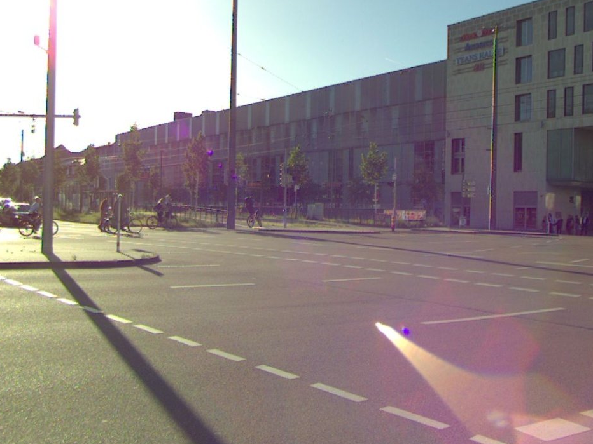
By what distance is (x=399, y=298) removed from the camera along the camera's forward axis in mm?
9329

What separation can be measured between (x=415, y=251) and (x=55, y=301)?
11273 mm

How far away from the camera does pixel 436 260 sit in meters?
15.1

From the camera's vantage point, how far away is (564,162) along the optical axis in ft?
190

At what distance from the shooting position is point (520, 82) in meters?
61.2

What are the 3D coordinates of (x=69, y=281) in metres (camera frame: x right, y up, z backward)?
(-3.53, -0.89, -9.55)

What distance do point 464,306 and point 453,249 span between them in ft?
31.3

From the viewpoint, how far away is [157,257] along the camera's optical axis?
13.6 m

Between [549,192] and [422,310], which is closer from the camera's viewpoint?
[422,310]

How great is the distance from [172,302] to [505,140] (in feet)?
194

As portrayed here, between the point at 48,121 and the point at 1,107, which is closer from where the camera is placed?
the point at 48,121

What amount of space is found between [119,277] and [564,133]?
55573 mm

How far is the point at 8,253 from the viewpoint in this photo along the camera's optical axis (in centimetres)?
1195

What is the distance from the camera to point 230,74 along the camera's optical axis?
3464 cm

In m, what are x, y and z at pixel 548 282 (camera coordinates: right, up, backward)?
(4.55, -1.04, -11.70)

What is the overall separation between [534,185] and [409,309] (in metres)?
55.9

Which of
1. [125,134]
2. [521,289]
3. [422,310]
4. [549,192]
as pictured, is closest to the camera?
[422,310]

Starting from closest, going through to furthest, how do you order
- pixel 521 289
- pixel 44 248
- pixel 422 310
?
pixel 422 310
pixel 521 289
pixel 44 248

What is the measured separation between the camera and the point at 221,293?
9.04m

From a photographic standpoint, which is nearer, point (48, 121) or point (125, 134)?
point (48, 121)

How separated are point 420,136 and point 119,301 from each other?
65.9m

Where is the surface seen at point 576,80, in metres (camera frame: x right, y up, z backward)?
(24.82, 12.18, -56.91)

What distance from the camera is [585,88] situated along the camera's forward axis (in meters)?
56.4
